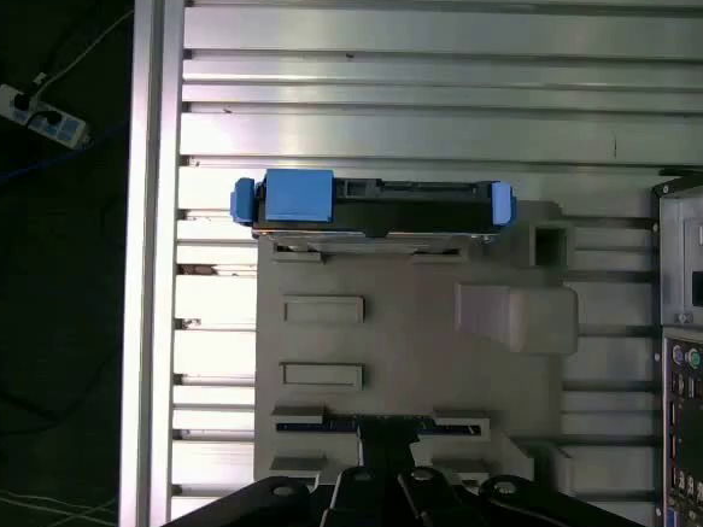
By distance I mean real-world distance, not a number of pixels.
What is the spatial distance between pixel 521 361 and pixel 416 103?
0.660ft

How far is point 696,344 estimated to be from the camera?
0.306 meters

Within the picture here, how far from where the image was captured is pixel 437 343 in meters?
0.338

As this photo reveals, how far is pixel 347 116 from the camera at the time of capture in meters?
0.352

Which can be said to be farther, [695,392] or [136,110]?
[136,110]

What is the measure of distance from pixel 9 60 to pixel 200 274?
1230mm

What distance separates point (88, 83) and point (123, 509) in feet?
3.810

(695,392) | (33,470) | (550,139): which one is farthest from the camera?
(33,470)

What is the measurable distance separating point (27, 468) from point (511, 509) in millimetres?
1424

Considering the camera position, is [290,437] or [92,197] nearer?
[290,437]

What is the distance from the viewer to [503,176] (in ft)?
1.147

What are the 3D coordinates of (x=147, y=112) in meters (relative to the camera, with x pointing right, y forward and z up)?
(-0.150, 0.350, 0.111)

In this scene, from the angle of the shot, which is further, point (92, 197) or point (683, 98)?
point (92, 197)

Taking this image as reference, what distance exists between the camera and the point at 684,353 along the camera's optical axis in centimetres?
31.7

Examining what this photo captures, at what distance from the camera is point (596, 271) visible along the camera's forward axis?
0.347 metres

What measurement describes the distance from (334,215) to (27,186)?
127.7 centimetres

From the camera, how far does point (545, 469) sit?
0.320 meters

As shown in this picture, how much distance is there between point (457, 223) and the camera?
0.193 meters

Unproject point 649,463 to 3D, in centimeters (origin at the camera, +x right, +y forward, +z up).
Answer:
(21.6, 34.3, -14.5)

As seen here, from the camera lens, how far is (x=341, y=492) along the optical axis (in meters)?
0.104

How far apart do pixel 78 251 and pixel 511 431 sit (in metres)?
1.159

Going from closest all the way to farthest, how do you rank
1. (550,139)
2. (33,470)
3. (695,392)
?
(695,392) → (550,139) → (33,470)

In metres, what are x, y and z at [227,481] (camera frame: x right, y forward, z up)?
(-0.090, 0.345, -0.158)
